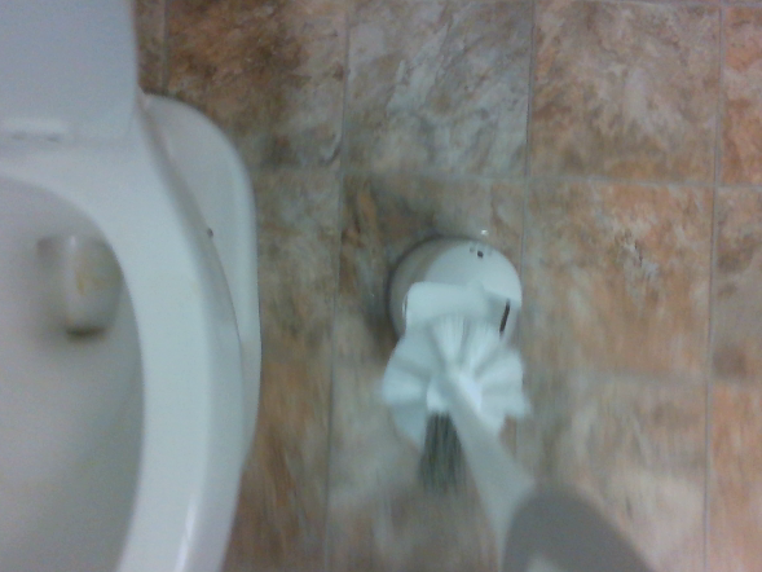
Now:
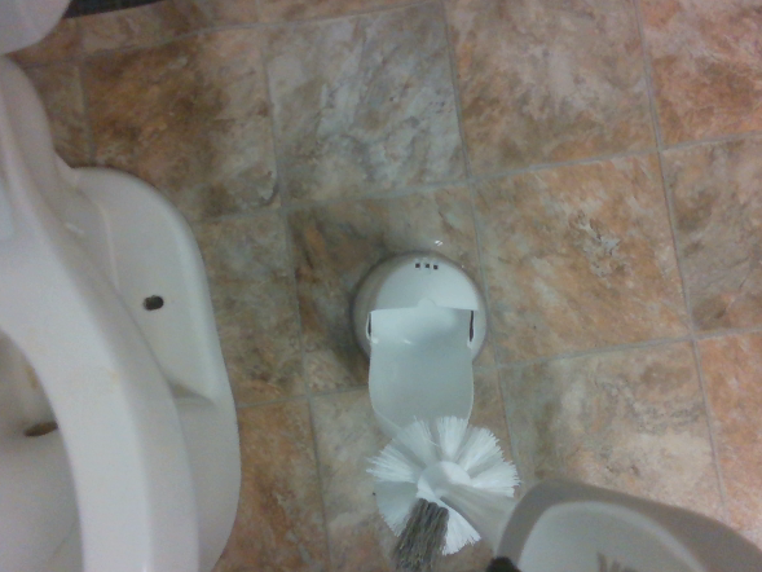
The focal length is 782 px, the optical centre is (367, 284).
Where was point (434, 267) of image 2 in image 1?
[487, 253]
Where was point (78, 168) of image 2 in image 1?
[149, 94]
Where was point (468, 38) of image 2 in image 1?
[553, 43]
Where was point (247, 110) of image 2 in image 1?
[324, 71]
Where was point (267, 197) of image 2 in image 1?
[327, 157]
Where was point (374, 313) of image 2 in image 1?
[416, 286]
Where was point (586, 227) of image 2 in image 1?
[631, 246]
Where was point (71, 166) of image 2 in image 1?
[143, 90]
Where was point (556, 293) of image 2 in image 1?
[589, 305]
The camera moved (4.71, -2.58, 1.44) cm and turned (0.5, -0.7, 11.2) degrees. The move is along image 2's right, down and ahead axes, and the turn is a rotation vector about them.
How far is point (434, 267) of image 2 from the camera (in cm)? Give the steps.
Same point in image 1: (487, 253)
Lens distortion: small
Without the rotation = (487, 253) rotated by (-0.5, 0.7, -11.2) degrees = (489, 236)
Shift in x = 489 - 434 = 55 px
Pixels from centre = 489 - 367 = 122 px
Depth = (focal length * move right - pixels from centre * move ahead) / shift = (782 * 4.71 - 122 * 1.44) / 55 = (3683.22 - 175.68) / 55 = 3507.54 / 55 = 63.8 cm
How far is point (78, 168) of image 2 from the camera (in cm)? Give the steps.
Same point in image 1: (149, 94)
Lens distortion: small
Without the rotation = (149, 94) rotated by (-0.5, 0.7, -11.2) degrees = (128, 147)
Shift in x = 128 - 78 = 50 px
Pixels from centre = 128 - 367 = -239 px
Depth = (focal length * move right - pixels from centre * move ahead) / shift = (782 * 4.71 - (-239) * 1.44) / 50 = (3683.22 - (-344.16)) / 50 = 4027.38 / 50 = 80.5 cm
